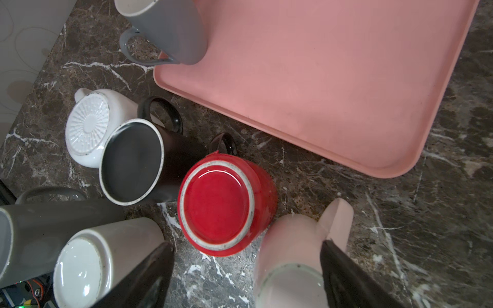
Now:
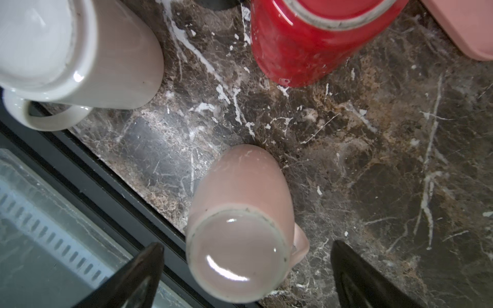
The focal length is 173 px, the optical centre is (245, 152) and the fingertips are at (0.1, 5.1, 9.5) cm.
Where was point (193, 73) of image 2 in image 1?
[183, 244]
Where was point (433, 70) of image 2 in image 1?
[357, 192]
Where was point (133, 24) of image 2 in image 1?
[141, 229]
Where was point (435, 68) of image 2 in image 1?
[358, 189]
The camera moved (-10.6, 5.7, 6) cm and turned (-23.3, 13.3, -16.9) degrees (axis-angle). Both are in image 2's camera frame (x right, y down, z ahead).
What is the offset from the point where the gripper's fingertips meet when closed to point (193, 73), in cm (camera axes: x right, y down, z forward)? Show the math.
In image 1: (183, 244)
Lens distortion: small, but non-square pixels can throw off triangulation
Estimated depth ≈ 17.1 cm
Right of the camera ≈ -5.2 cm
Down from the camera ≈ -7.4 cm
From the fingertips = (right, down, depth) − fingertips = (-5.2, -7.4, 17.1) − (0.1, 5.1, 9.5) = (-5.3, -12.5, 7.6) cm
Is that point where the fingertips would close? no
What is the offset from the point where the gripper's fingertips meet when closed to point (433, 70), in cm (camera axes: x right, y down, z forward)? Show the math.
In image 1: (357, 192)
Lens distortion: small
With the camera's turn undone = (357, 192) rotated by (23.3, -13.3, 16.9) degrees = (300, 142)
Parallax in x = 300 − 433 = -133 px
Pixels from centre = 300 − 245 = 55 px
Depth = (focal length × move right − pixels from centre × move ahead) / parallax = (173 × (-10.6) − 55 × 6) / (-133) = (-1833.8 − 330) / (-133) = -2163.8 / (-133) = 16.3 cm
Right of the camera ≈ 17.8 cm
Down from the camera ≈ -7.2 cm
From the fingertips = (right, down, depth) − fingertips = (17.8, -7.2, 16.3) − (0.1, 5.1, 9.5) = (17.7, -12.3, 6.8) cm
Is that point where the fingertips would close? no
